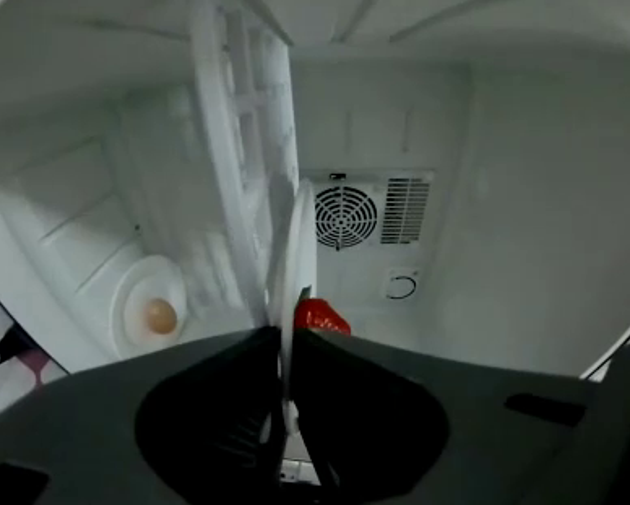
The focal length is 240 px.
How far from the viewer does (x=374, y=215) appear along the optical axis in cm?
26.5

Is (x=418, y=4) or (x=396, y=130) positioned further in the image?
(x=396, y=130)

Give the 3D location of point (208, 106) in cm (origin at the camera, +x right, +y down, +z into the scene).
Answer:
(-3.1, -4.3, 6.0)

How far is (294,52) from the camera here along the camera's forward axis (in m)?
0.163

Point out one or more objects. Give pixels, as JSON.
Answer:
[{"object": "white plate", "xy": [289, 271]}]

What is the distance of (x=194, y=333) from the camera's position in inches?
13.45

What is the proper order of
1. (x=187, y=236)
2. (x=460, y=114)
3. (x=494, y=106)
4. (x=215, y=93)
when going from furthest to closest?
(x=187, y=236)
(x=460, y=114)
(x=494, y=106)
(x=215, y=93)

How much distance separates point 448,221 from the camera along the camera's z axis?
0.269 meters

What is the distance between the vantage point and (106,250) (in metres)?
0.205

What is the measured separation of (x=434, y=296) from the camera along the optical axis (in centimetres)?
32.2

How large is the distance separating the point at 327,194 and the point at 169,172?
0.602 ft

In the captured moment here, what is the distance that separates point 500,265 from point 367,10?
213mm

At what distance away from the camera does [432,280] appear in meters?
0.322

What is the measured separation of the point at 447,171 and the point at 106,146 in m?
0.361

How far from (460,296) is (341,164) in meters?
0.193

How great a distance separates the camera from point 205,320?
1.184 feet

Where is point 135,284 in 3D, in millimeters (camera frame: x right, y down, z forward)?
(-208, 45, 245)

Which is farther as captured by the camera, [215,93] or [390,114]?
[390,114]
